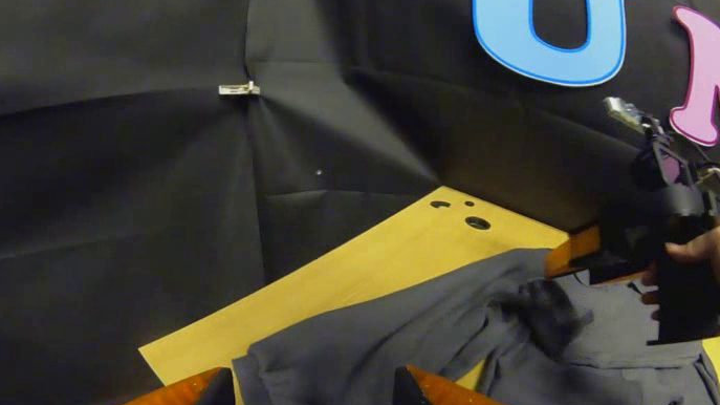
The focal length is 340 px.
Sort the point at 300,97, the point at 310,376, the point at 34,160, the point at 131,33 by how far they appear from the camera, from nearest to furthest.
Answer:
the point at 310,376, the point at 34,160, the point at 131,33, the point at 300,97

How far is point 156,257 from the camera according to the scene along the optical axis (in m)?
0.618

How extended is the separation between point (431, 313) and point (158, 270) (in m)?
0.582

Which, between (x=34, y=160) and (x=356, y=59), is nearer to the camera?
(x=34, y=160)

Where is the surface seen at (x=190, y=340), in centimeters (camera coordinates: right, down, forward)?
(-18.3, 17.1, 30.4)

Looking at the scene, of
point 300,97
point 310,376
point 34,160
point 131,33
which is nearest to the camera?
point 310,376

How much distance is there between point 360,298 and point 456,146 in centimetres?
47.5

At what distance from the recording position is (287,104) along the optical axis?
72.5 cm

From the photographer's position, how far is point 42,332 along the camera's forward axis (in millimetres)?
432

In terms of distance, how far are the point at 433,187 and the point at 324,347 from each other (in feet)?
1.975

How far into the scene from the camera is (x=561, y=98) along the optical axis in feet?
1.682

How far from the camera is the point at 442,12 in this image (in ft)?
1.843

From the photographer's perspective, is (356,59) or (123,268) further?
(356,59)

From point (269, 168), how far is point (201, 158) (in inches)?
6.54

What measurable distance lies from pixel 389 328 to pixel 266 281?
55.6cm

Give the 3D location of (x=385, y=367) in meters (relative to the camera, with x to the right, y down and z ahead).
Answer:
(0.031, 0.189, 0.303)

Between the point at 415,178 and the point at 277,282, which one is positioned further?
the point at 415,178

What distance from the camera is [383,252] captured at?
527 mm

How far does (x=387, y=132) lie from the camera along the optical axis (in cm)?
79.3

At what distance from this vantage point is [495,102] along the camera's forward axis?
23.96 inches

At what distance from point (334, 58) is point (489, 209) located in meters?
0.540

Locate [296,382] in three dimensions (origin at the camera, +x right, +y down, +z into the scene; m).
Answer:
(-0.055, 0.189, 0.265)

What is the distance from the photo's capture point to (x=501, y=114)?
61.6 centimetres
